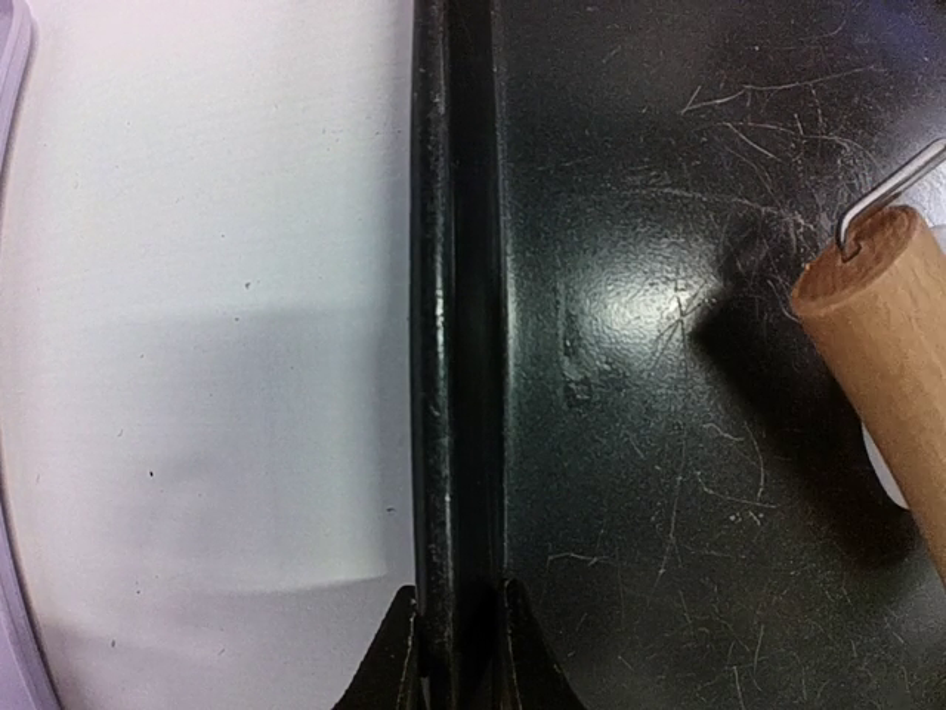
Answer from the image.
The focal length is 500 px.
[request] Please estimate how far the black tray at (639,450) lies ahead of the gripper tips along its pointing axis. [mm] Roughly is fine. Return JSON.
[reply] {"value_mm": 15}
[request] State the up/down offset of the black tray from the gripper's pointing line in the gripper's own frame. [mm] Roughly is fine. Return JSON. Positive means down.
[reply] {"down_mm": -28}
[request] Could you tell me how far to the left or right the wooden rolling pin is from the fingers (mm)? Roughly is fine. Return JSON. Positive means right.
[reply] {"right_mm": 64}
[request] Tell me the distance from the camera to the wooden rolling pin. [mm] Roughly is fine. Return JSON.
[reply] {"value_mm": 59}
[request] I need to line up with the black tray. How far sideways (mm)? Roughly is fine. Return JSON. Positive means right.
[reply] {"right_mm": 36}
[request] in gripper-cam coordinates, is the wooden rolling pin an up move or a down move? Return JSON.
[reply] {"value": "up"}
